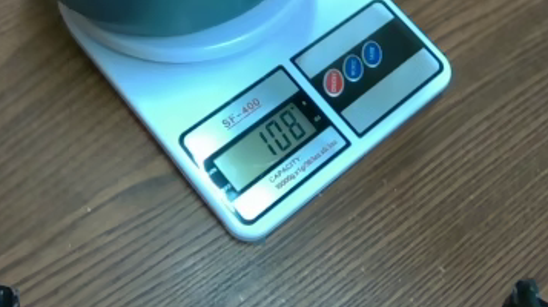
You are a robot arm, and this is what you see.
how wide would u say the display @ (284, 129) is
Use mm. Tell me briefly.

The display @ (284, 129) is roughly 19 millimeters across.

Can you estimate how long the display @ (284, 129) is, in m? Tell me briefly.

The maximum extent of the display @ (284, 129) is roughly 0.050 meters.

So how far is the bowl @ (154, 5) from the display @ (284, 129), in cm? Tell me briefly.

The real-world distance between the bowl @ (154, 5) and the display @ (284, 129) is approximately 8.8 centimeters.

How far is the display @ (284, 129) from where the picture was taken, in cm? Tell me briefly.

The display @ (284, 129) appears at a camera distance of 25.0 centimeters.

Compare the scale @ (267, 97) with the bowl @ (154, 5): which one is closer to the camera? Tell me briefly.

Of the scale @ (267, 97) and the bowl @ (154, 5), nearest the camera position is the bowl.

